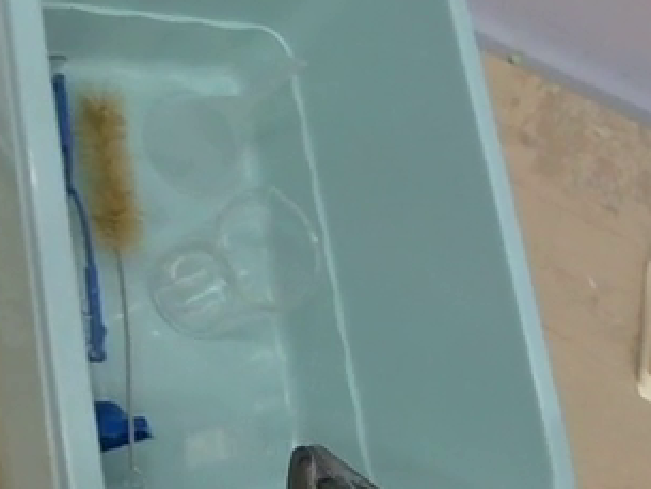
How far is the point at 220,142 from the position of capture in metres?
0.506

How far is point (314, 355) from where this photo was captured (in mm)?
478

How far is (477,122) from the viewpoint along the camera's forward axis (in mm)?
413

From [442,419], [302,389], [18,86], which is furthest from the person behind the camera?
[302,389]

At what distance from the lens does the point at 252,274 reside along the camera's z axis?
0.493m

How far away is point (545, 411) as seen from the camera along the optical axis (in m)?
0.385

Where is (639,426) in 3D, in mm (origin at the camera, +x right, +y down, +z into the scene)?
(203, 122, 653)

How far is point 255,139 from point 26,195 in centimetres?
24.4

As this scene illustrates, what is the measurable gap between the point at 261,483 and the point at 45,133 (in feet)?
0.786

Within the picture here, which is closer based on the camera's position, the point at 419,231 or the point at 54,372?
the point at 54,372

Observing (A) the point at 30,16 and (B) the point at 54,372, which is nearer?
(B) the point at 54,372

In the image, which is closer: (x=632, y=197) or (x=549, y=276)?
(x=549, y=276)

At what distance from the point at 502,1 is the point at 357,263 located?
0.939 ft

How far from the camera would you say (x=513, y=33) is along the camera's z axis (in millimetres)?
698

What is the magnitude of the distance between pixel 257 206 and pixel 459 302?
0.455ft

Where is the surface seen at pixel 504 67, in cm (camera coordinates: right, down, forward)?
(11.8, -12.0, 67.9)

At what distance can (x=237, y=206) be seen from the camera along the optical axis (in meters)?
0.500

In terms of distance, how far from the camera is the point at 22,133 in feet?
0.931

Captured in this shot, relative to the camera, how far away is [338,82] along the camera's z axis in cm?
47.6

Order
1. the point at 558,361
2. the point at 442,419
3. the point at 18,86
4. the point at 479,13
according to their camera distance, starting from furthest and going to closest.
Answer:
1. the point at 479,13
2. the point at 558,361
3. the point at 442,419
4. the point at 18,86

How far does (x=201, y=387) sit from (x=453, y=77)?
0.610ft

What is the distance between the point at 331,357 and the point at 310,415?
3.3cm

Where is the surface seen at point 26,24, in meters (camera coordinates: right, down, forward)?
(-0.098, -0.072, 0.293)
